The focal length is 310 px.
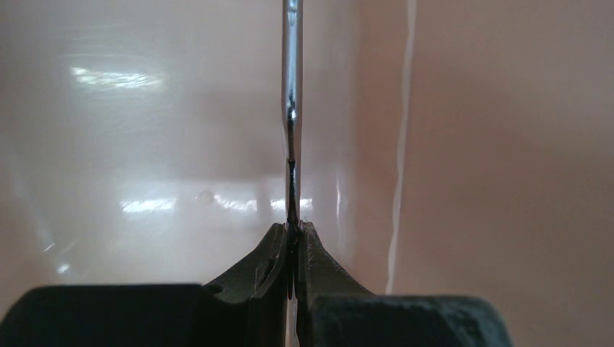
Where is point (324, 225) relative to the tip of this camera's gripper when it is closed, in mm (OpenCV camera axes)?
(15, 5, 43)

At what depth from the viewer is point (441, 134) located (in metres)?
0.114

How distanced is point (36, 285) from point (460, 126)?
0.674 feet

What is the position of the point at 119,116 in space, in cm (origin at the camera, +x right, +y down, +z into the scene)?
(-8.5, -2.6, 13.7)

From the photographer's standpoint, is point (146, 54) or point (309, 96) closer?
point (146, 54)

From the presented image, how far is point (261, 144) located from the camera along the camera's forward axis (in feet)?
0.522

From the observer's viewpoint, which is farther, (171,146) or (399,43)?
(171,146)

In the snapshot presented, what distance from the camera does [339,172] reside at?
0.178 meters

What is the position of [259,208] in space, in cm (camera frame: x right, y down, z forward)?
(-2.9, 1.8, 17.4)

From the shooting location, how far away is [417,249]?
0.459ft

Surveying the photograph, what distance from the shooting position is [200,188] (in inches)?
6.31

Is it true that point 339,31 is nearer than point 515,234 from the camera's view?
No

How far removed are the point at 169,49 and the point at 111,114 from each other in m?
0.038

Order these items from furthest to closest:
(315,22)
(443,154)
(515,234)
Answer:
(315,22) → (443,154) → (515,234)

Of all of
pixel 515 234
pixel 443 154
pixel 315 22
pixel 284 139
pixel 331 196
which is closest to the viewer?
pixel 515 234

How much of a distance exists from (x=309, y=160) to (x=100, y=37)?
0.349ft

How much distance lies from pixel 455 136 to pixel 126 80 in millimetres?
134

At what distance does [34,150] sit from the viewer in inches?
5.23

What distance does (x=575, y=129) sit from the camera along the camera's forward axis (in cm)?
7.3

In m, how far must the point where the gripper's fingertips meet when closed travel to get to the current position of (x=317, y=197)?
0.037

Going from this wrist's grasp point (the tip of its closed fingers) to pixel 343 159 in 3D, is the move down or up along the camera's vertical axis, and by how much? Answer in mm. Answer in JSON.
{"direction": "up", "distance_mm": 35}

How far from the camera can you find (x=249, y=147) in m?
0.158

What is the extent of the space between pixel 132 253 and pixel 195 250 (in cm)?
3.2

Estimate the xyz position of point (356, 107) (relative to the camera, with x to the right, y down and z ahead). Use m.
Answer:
(0.023, -0.036, 0.162)

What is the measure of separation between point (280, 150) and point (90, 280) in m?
0.124

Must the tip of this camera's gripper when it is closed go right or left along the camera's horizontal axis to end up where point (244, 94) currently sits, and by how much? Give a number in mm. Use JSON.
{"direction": "left", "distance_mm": 24}

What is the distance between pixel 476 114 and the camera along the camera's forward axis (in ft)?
0.320
